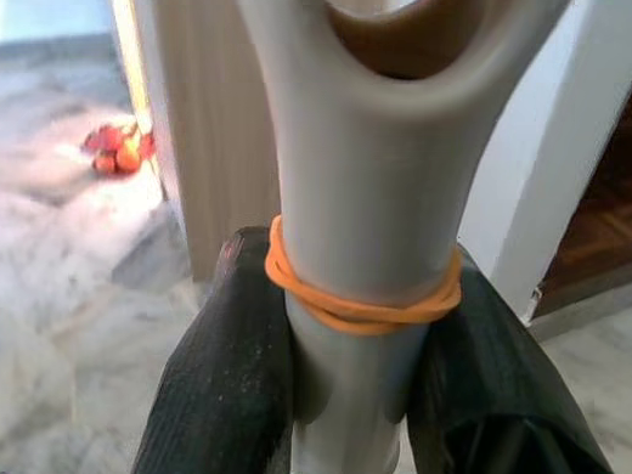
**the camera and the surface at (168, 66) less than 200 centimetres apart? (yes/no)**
Yes

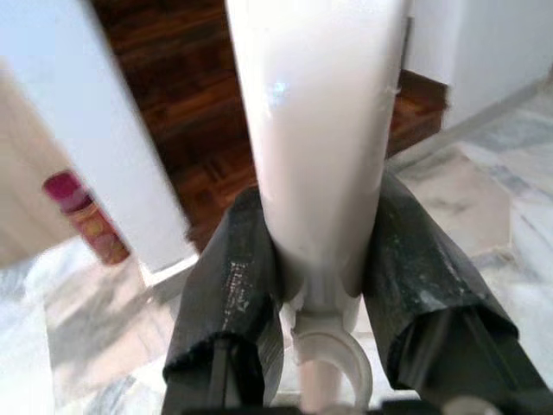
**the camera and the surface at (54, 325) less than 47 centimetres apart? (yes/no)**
No

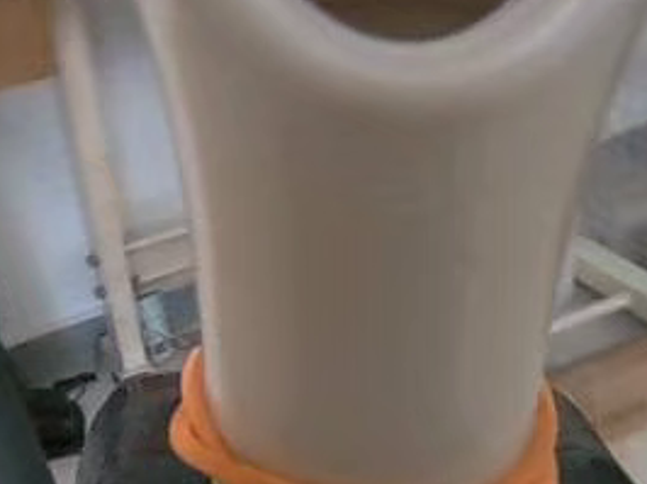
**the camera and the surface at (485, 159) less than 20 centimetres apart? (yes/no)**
Yes

